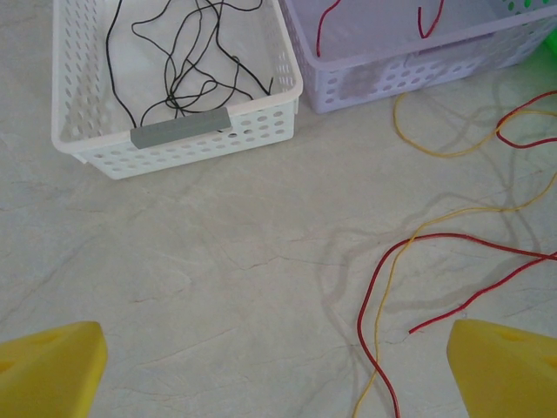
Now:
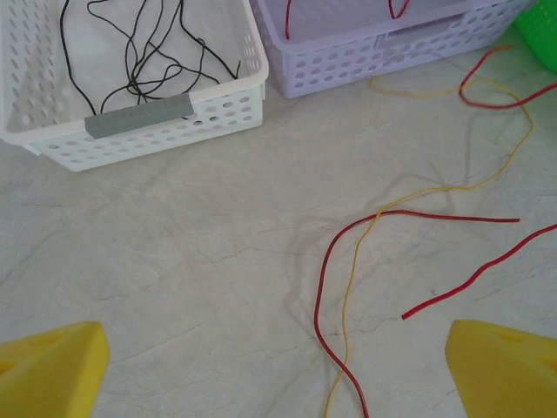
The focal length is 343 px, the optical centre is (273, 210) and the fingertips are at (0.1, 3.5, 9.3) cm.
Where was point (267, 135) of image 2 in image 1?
[298, 148]
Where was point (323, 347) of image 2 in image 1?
[351, 356]
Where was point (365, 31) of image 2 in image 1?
[394, 50]
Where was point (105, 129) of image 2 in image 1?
[148, 140]
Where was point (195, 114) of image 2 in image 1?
[231, 127]
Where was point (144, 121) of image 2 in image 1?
[184, 133]
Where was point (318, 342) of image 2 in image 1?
[346, 352]
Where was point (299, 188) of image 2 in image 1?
[328, 200]
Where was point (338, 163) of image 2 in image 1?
[367, 176]
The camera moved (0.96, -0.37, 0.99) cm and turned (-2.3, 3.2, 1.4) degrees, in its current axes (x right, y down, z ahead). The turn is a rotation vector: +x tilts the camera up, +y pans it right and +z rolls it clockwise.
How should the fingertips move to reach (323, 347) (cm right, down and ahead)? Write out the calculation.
Same point in image 1: (351, 356)
Lens distortion: small
Without the rotation = (351, 356) rotated by (2.3, -3.2, -1.4) degrees = (333, 337)
Parallax in x = 333 - 323 = 10 px
Pixels from centre = 333 - 273 = 60 px
Depth = (focal length * move right - pixels from centre * move ahead) / parallax = (343 * 0.96 - 60 * 0.99) / 10 = (329.28 - 59.4) / 10 = 269.88 / 10 = 27.0 cm
Right of the camera = (x - centre x) * depth / focal length = (323 - 273) * 27.0 / 343 = 3.9 cm
Down from the camera = (y - centre y) * depth / focal length = (347 - 210) * 27.0 / 343 = 10.8 cm
Offset = (right, down, depth) - fingertips = (3.9, 10.8, 27.0) - (0.1, 3.5, 9.3) = (3.8, 7.3, 17.7) cm
Would the fingertips close on that exact spot? no
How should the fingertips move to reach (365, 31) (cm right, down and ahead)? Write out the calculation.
Same point in image 1: (394, 50)
Lens distortion: small
Without the rotation = (394, 50) rotated by (2.3, -3.2, -1.4) degrees = (371, 33)
Parallax in x = 371 - 365 = 6 px, too small to triangulate
Estimated depth ~ 27.2 cm
Right of the camera = (x - centre x) * depth / focal length = (365 - 273) * 27.2 / 343 = 7.3 cm
Down from the camera = (y - centre y) * depth / focal length = (31 - 210) * 27.2 / 343 = -14.2 cm
Offset = (right, down, depth) - fingertips = (7.3, -14.2, 27.2) - (0.1, 3.5, 9.3) = (7.2, -17.7, 17.9) cm
Would the fingertips close on that exact spot? no
